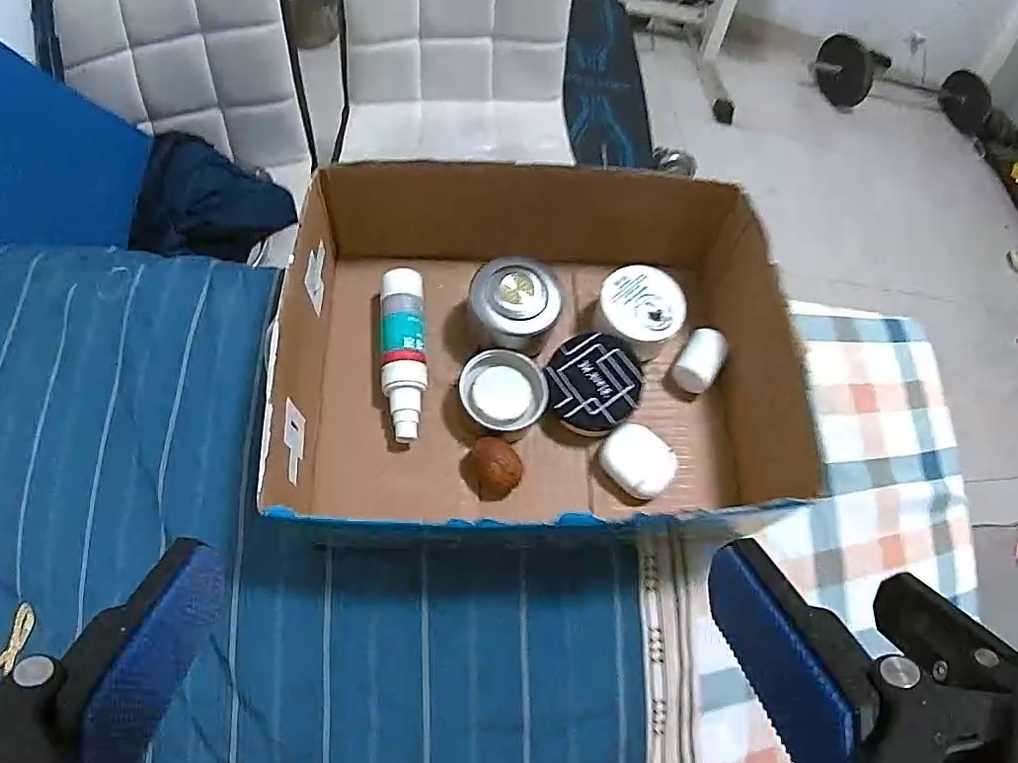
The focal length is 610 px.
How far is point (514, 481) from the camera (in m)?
0.41
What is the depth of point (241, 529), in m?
0.40
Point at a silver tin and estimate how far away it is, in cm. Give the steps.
Position in the image: (515, 295)
Edge pixels: (469, 296), (561, 310)
Size in the image = √((561 - 469)² + (310 - 296)²) = 93 px
True size ≈ 6.7 cm
Distance = focal length × true size / size in the image = 610 × 6.7 / 93 = 43.9 cm
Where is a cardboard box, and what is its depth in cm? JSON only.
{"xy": [745, 446], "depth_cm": 42.0}
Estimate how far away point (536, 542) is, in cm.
38.3
